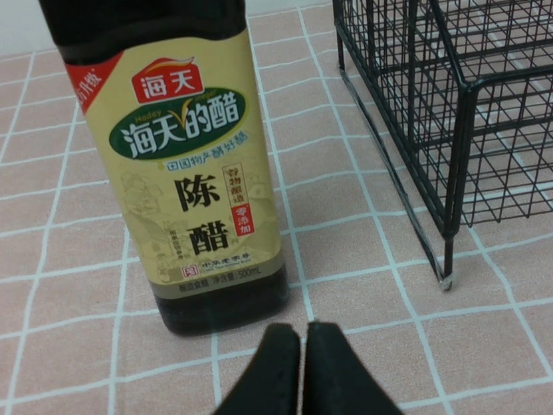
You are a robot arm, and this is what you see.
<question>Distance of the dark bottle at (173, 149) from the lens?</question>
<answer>214 mm</answer>
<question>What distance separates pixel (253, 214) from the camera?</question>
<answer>245 mm</answer>
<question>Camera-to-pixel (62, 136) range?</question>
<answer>447 mm</answer>
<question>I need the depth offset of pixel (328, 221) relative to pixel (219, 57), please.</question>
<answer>149 mm</answer>
